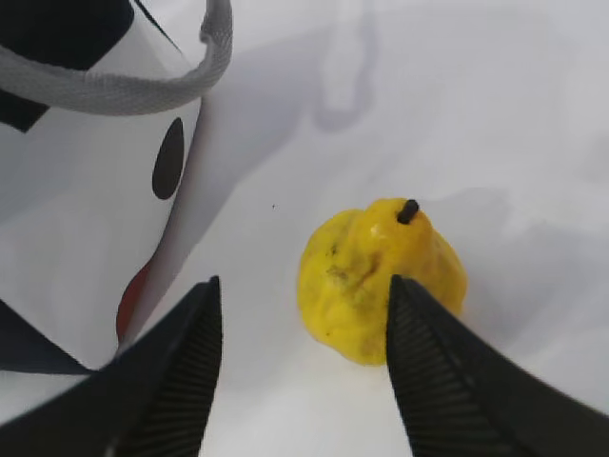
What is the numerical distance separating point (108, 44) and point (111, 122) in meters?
0.04

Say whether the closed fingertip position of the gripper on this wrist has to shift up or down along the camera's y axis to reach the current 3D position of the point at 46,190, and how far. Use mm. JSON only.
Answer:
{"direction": "up", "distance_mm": 34}

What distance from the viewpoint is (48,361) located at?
238mm

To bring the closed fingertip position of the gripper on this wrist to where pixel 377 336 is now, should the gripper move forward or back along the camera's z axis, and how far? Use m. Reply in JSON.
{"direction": "forward", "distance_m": 0.056}

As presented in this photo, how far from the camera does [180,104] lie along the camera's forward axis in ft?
0.61

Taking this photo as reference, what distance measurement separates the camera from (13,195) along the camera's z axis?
0.650 feet

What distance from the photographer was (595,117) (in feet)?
0.89

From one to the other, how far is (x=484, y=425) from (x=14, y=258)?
0.680 ft

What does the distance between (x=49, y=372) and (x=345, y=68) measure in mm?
280

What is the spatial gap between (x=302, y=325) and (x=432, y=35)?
24.3cm

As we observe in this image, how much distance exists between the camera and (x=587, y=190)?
0.811 feet

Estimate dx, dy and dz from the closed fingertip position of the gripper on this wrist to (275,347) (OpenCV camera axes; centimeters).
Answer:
(-1.5, 4.4, 11.7)

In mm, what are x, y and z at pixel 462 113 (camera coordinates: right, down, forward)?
(101, -63, 302)

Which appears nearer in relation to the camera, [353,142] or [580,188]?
[580,188]

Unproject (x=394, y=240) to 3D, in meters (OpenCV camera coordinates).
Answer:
(0.030, 0.010, 0.158)

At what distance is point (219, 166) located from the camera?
325 mm

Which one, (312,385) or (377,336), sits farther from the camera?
(312,385)

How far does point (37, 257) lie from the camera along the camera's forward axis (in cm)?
21.4

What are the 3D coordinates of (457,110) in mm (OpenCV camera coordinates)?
(98, -65, 304)

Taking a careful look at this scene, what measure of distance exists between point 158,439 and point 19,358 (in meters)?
0.20

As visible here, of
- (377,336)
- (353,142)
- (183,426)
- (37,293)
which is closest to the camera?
(183,426)

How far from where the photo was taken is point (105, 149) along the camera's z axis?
0.739 ft

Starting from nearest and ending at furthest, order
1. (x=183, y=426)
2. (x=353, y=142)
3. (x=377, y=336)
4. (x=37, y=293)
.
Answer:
(x=183, y=426), (x=377, y=336), (x=37, y=293), (x=353, y=142)

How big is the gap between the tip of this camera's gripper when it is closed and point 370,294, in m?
0.06

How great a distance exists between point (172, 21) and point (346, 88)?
23.5 cm

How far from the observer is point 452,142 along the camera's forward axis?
0.29 m

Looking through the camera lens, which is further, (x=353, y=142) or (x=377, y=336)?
(x=353, y=142)
